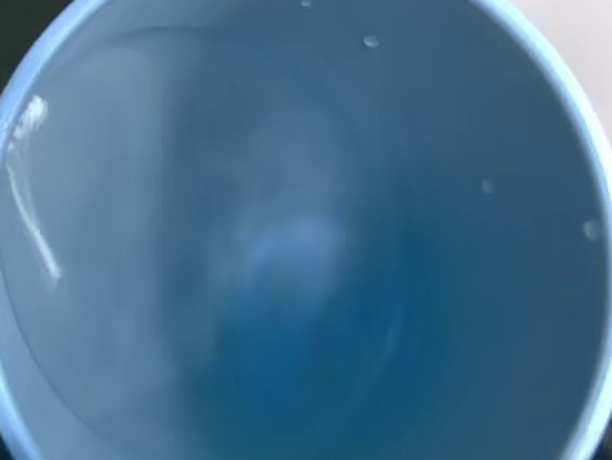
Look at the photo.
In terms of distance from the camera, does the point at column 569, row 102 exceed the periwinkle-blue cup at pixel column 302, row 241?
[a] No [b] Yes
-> a
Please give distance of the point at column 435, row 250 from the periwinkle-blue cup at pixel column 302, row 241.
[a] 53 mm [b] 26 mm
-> b
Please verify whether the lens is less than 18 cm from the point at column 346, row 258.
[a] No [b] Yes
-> b
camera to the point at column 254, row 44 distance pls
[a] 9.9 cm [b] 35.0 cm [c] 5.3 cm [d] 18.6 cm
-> a
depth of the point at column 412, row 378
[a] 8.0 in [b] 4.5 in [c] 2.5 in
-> b
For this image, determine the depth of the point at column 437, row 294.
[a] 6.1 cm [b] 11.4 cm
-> b
